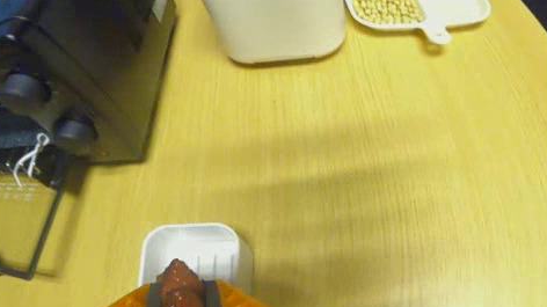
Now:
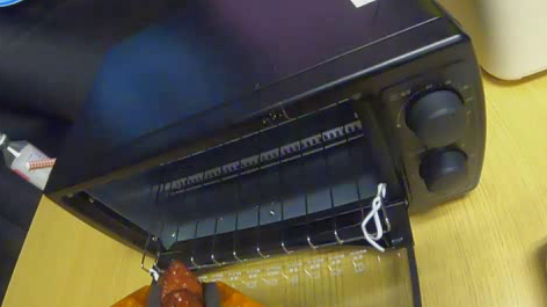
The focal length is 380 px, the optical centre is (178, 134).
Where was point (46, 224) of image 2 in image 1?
out of view
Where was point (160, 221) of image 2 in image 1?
out of view
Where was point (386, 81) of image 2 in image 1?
out of view
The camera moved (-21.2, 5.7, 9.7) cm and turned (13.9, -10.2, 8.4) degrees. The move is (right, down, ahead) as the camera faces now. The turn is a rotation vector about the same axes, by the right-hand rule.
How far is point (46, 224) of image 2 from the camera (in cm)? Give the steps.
In image 1: out of view, so can't triangulate
Estimated depth ≈ 69.3 cm
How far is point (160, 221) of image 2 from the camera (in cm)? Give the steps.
In image 1: out of view, so can't triangulate
Estimated depth ≈ 39.6 cm
